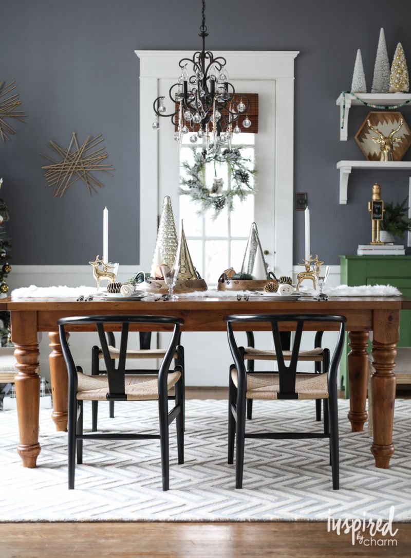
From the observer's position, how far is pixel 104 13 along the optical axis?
15.4 feet

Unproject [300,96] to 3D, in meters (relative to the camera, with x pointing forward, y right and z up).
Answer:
(4.73, 0.72, 1.38)

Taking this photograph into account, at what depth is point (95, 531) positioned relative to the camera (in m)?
2.21

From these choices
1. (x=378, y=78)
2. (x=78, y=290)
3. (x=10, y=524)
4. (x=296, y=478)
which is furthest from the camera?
(x=378, y=78)

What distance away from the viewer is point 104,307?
2770 millimetres

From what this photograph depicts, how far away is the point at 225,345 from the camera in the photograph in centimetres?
481

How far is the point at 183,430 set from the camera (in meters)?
2.99

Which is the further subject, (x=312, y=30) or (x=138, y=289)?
(x=312, y=30)

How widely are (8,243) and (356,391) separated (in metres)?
2.54

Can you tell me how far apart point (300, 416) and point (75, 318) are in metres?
1.88

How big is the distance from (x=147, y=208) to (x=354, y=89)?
1.75 metres

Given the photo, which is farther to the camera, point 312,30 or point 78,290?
point 312,30

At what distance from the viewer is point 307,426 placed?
3604 millimetres

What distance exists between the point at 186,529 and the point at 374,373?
114 centimetres

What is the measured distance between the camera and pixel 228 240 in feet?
15.8

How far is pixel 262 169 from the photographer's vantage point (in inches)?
188

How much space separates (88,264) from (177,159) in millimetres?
1048

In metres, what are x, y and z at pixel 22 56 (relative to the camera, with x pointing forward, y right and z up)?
(4.70, -1.37, 1.66)

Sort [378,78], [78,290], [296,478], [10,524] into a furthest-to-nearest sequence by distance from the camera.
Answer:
[378,78]
[78,290]
[296,478]
[10,524]

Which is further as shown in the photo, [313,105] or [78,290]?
[313,105]

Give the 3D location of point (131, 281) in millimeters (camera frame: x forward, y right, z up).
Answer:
(3123, -368, -13)

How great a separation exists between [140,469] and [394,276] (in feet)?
8.13

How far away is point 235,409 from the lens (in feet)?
8.86
